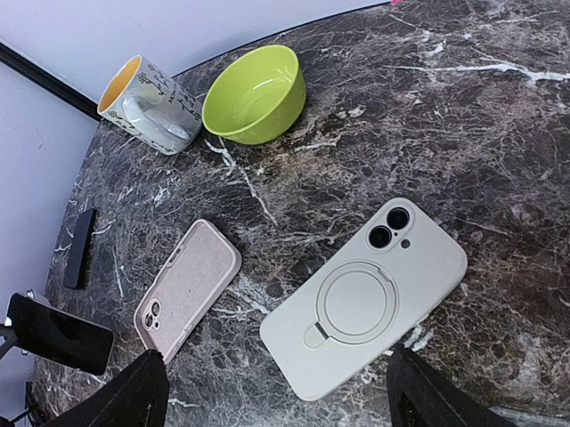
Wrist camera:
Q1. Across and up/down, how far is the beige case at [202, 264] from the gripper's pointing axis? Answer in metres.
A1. The in-plane displacement from the gripper axis to the beige case at [202, 264] amounts to 0.07 m left and 0.08 m down.

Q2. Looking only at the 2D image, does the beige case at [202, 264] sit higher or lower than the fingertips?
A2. The beige case at [202, 264] is higher in the 2D image.

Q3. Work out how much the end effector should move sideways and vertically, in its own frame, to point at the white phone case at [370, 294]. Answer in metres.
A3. To line the gripper up with the white phone case at [370, 294] in its own frame, it should move 0.06 m right and 0.04 m down.

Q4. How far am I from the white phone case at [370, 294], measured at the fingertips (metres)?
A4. About 0.12 m from the white phone case at [370, 294].

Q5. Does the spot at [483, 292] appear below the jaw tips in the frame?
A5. No.

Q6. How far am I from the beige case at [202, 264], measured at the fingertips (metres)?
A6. About 0.21 m from the beige case at [202, 264].

